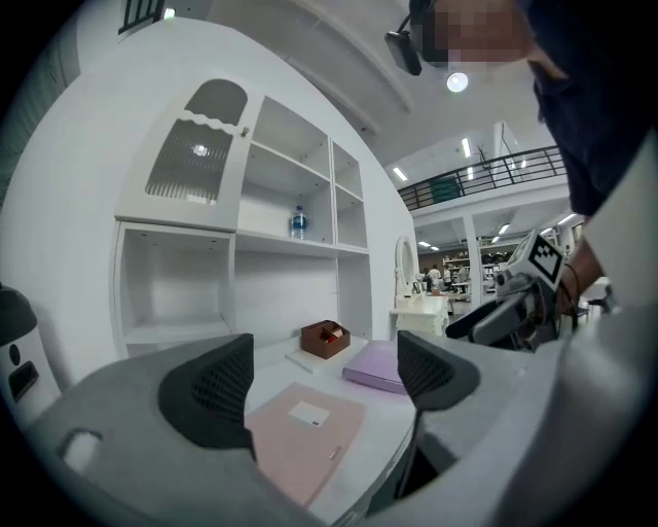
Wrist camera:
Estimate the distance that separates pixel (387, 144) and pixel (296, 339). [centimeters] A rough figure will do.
Just about 557 cm.

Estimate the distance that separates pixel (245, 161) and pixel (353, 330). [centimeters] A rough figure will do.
Just about 99 cm.

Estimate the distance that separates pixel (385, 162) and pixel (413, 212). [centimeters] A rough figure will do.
Just about 208 cm.

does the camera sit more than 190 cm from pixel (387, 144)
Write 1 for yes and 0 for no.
1

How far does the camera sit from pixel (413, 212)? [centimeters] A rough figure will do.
That's 392 cm.

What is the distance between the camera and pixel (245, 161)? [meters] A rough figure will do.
About 0.38 m.

